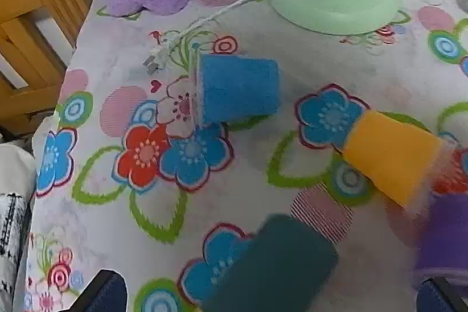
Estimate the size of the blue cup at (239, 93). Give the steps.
Actual size ≈ 6.1 cm
Endpoints: (237, 55), (241, 121)
Apparent size = √((241 - 237)² + (121 - 55)²) = 66 px
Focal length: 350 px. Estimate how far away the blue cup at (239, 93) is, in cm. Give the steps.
Depth = focal length · actual size / apparent size = 350 · 6.1 / 66 = 32.3 cm
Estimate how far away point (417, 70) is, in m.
0.364
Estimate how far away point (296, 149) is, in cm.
33.0
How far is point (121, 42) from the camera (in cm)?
40.3
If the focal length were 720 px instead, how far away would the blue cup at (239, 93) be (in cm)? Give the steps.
Depth = focal length · actual size / apparent size = 720 · 6.1 / 66 = 66.5 cm
